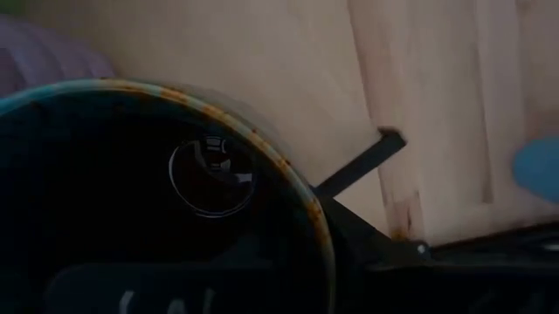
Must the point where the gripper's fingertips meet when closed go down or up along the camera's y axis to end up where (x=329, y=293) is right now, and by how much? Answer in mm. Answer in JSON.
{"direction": "down", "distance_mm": 17}

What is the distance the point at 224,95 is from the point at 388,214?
0.888ft

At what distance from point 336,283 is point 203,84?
163 millimetres

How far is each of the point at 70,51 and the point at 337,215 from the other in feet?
0.554

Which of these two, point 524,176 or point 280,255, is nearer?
point 280,255

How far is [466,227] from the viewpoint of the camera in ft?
1.210

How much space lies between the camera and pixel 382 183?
359 mm

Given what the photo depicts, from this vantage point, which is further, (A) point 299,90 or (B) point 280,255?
(A) point 299,90

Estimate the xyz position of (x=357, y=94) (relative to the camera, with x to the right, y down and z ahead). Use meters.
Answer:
(0.053, -0.046, 0.199)

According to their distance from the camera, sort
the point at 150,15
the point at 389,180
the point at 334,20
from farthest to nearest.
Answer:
the point at 389,180 → the point at 334,20 → the point at 150,15

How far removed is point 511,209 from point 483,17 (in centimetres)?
24.3

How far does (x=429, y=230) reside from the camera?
0.369 m

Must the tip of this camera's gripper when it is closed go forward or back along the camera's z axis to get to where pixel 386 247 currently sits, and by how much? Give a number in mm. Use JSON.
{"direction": "back", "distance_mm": 44}

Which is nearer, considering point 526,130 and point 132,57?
point 132,57

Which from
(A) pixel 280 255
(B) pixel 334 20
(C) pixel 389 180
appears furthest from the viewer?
(C) pixel 389 180

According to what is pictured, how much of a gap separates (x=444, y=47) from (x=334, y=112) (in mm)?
225

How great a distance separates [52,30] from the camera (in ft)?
0.620

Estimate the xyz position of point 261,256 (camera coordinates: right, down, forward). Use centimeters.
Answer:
(-0.4, 2.1, 6.1)

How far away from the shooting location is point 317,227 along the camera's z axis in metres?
0.076

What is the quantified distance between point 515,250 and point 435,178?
0.418 feet

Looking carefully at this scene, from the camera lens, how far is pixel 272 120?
0.201 m

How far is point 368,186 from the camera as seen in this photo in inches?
14.13

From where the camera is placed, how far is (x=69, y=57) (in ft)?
0.495

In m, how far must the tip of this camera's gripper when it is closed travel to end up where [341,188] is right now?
0.073

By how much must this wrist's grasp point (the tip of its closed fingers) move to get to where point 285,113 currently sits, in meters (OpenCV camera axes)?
(-0.008, -0.052, 0.091)

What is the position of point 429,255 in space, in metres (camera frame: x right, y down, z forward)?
(0.185, 0.119, 0.351)

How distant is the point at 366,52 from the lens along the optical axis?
0.332 m
